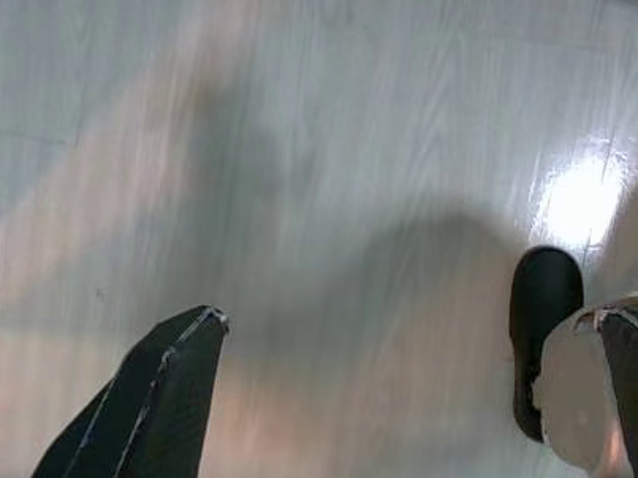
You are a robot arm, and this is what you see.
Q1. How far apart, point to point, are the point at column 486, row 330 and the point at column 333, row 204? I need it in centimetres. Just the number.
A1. 20.2

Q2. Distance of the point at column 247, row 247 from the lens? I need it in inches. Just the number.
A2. 27.2

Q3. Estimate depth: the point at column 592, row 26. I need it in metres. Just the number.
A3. 0.606

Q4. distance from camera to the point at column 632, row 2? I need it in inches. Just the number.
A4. 23.4

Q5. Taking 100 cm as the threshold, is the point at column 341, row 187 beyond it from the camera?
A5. no

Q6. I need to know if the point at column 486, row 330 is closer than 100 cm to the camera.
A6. yes

